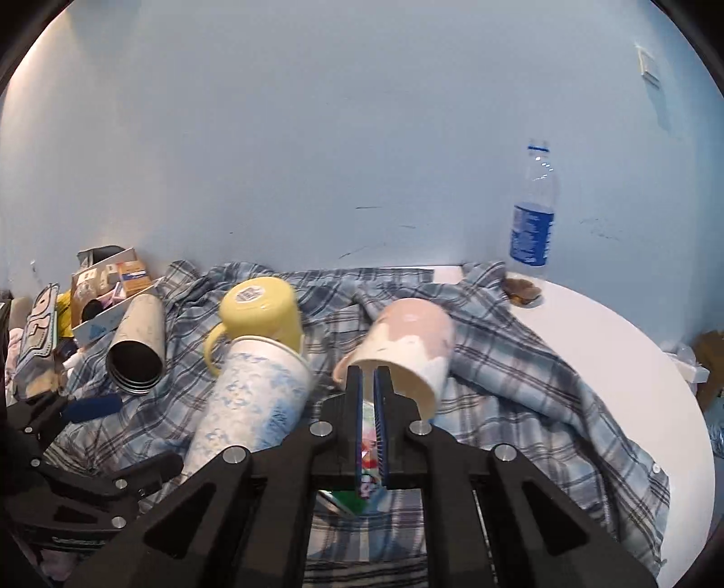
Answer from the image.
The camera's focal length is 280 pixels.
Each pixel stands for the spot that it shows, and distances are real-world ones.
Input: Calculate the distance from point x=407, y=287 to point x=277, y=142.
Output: 31.9 centimetres
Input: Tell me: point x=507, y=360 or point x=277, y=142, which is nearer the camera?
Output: Point x=507, y=360
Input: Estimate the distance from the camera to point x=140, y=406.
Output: 22.1 centimetres
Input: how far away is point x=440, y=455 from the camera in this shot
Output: 6.7 centimetres
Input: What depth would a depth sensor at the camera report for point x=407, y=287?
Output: 41.4 centimetres
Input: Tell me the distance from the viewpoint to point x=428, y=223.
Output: 45.7 centimetres
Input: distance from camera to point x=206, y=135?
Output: 37.4 centimetres
